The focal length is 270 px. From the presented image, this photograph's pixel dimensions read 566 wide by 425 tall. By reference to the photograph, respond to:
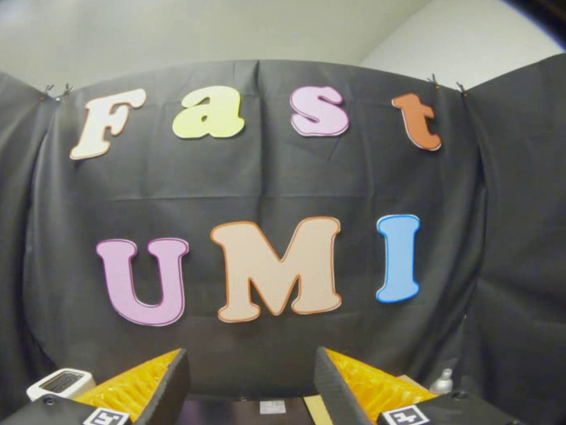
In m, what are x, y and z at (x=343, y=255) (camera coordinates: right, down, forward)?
(0.175, 0.137, 0.745)

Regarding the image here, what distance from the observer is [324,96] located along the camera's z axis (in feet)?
2.802

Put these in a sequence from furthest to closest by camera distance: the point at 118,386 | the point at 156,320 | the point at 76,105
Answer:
1. the point at 76,105
2. the point at 156,320
3. the point at 118,386

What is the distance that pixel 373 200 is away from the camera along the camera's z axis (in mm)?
792

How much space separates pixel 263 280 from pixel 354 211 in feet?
1.151

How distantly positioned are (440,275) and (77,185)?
1.248m

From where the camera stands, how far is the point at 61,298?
0.594 m

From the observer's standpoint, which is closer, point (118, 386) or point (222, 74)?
point (118, 386)

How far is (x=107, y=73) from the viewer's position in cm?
108.1

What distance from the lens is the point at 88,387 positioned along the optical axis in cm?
38.5

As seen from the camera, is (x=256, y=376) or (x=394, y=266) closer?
(x=256, y=376)

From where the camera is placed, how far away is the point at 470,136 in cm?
92.9

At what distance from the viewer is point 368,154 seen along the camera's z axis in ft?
2.694

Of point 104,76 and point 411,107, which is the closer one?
point 411,107

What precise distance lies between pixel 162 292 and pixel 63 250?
0.383 metres

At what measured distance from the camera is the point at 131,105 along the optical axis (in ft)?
2.537

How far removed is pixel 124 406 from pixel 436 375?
44.59 inches

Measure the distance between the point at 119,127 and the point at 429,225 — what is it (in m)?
1.111

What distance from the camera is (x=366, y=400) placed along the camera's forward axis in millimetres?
77

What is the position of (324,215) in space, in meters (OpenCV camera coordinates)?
(0.119, 0.008, 0.757)

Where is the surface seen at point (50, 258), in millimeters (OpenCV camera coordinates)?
(-752, 142, 614)

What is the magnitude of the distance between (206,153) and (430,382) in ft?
4.074

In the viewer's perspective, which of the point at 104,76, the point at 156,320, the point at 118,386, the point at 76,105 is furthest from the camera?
the point at 104,76
